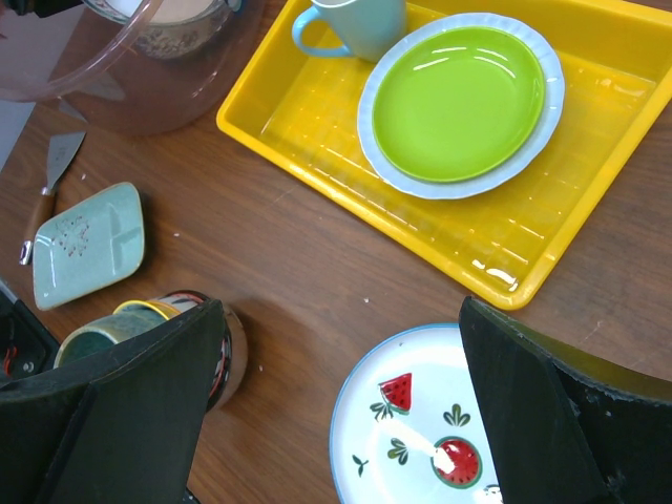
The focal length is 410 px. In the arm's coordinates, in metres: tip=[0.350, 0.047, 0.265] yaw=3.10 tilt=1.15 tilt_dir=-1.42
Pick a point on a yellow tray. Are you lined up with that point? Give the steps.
Yellow tray: at (498, 240)
Spot straight below the gripper: (446, 337)
Gap right in the image ≈ 0.048 m
Gap up in the image ≈ 0.085 m
Image right, in the arm's axes = (cos(yaw), sin(yaw)) = (cos(3.10), sin(3.10)) = (-0.999, 0.042)
Image up, in the arm's axes = (-sin(yaw), cos(yaw)) = (-0.042, -0.999)
Move = gap right × image right + gap up × image up = 0.048 × (-0.999, 0.042) + 0.085 × (-0.042, -0.999) = (-0.052, -0.083) m
New position = tip + move = (0.350, 0.047) + (-0.052, -0.083) = (0.298, -0.036) m
Length of the move = √((-0.052)² + (-0.083)²) = 0.098 m
Lined up (within 0.02 m)? 0.098 ≥ 0.02, so no
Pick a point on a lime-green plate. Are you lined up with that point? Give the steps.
Lime-green plate: at (458, 104)
Spot straight below the gripper: (446, 337)
Gap right in the image ≈ 0.025 m
Gap up in the image ≈ 0.207 m
Image right, in the arm's axes = (cos(yaw), sin(yaw)) = (cos(3.10), sin(3.10)) = (-0.999, 0.042)
Image up, in the arm's axes = (-sin(yaw), cos(yaw)) = (-0.042, -0.999)
Move = gap right × image right + gap up × image up = 0.025 × (-0.999, 0.042) + 0.207 × (-0.042, -0.999) = (-0.034, -0.206) m
New position = tip + move = (0.350, 0.047) + (-0.034, -0.206) = (0.316, -0.159) m
Length of the move = √((-0.034)² + (-0.206)²) = 0.209 m
Lined up (within 0.02 m)? 0.209 ≥ 0.02, so no
